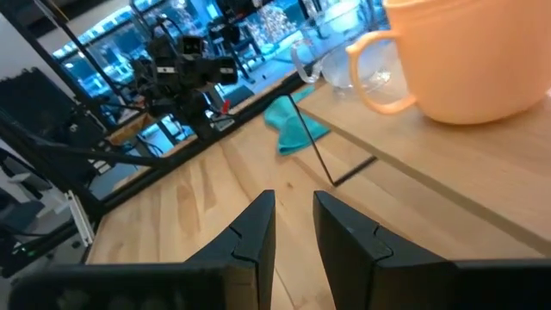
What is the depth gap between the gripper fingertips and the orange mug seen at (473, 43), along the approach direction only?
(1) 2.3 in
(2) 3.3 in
1
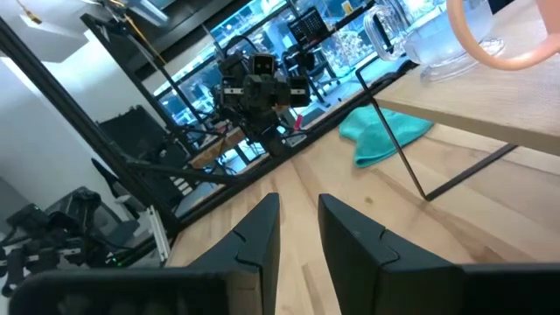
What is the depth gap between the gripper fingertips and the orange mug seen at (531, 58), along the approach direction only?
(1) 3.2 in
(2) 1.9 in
2
